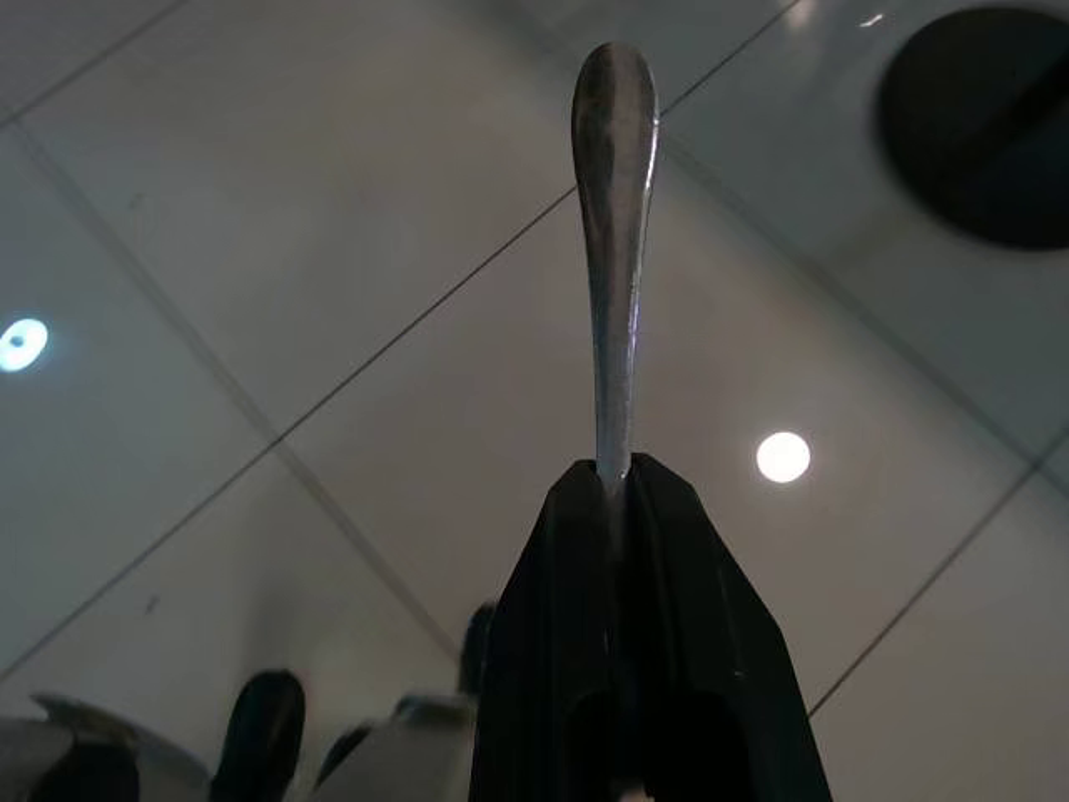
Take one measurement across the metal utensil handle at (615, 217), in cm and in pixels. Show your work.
Actual span ≈ 6.9 cm
Endpoints: (615, 44), (615, 492)
Span in pixels = 492 − 44 = 448 px
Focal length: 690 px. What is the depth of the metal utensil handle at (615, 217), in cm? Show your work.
Distance = focal length × actual span / span in pixels = 690 × 6.9 / 448 = 10.6 cm
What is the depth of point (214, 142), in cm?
88.7
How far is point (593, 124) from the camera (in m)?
0.104
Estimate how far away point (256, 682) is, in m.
0.705
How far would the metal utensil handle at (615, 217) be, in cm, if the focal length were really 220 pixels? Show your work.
Distance = focal length × actual span / span in pixels = 220 × 6.9 / 448 = 3.4 cm
